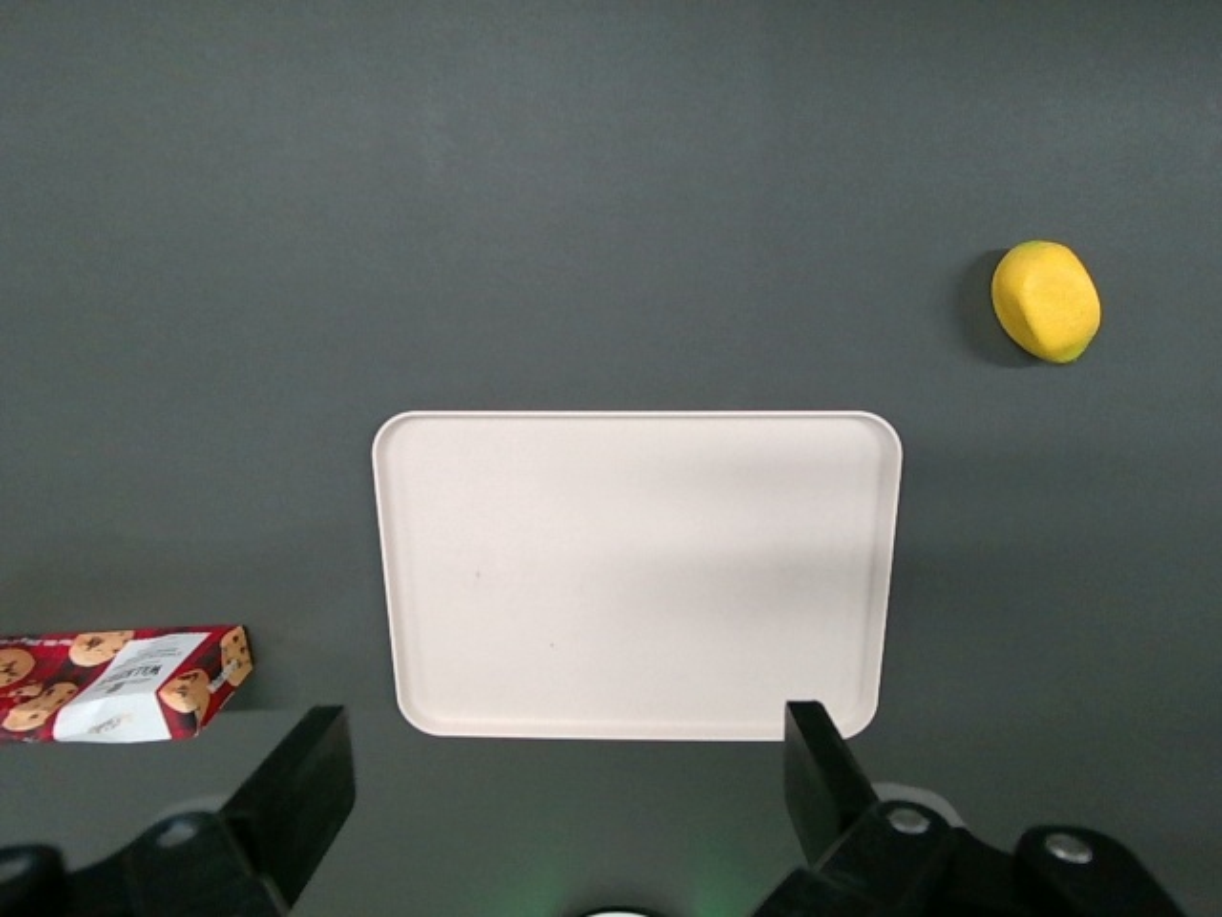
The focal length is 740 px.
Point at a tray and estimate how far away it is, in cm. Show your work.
Location: (638, 572)
Endpoints: (384, 575), (890, 575)
Span in pixels = 890 − 384 = 506 px
Physical span ≈ 38.2 cm
Distance from the camera = focal length × physical span ÷ span in pixels = 740 × 38.2 ÷ 506 = 55.9 cm
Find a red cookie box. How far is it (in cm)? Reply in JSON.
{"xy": [123, 686], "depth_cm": 52.7}
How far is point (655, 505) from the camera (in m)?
0.546
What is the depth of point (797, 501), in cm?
54.1
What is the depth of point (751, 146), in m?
0.479
